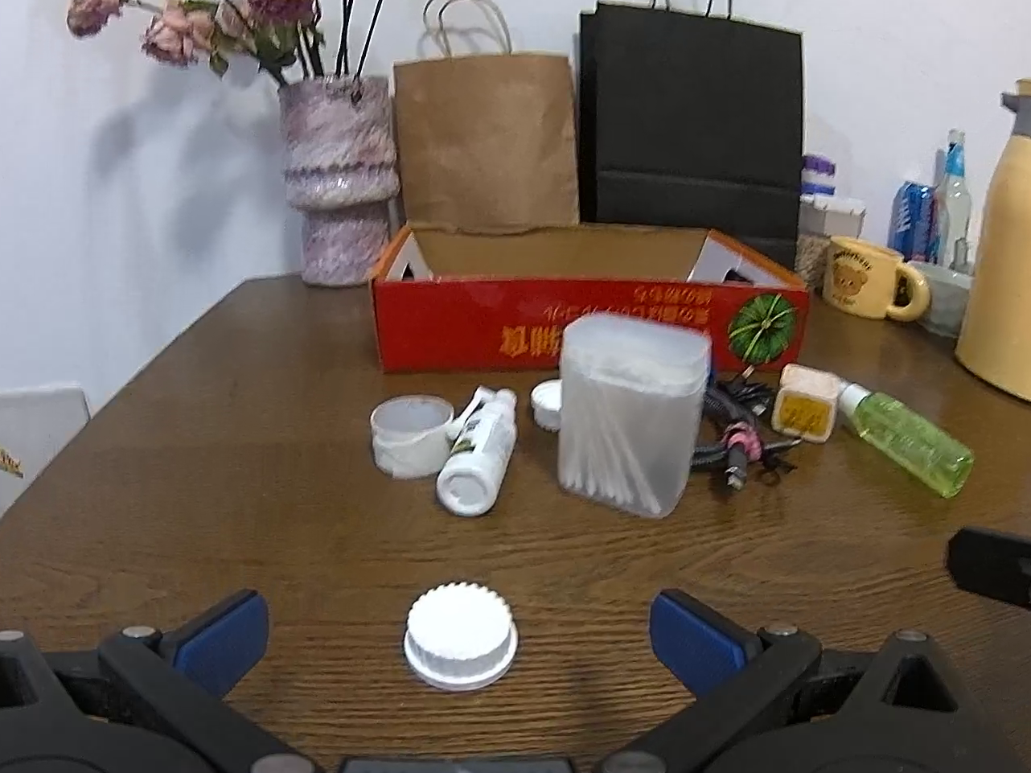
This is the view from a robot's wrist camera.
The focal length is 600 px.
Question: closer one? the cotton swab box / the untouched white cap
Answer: The untouched white cap.

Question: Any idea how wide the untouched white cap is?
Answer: ~0.04 m.

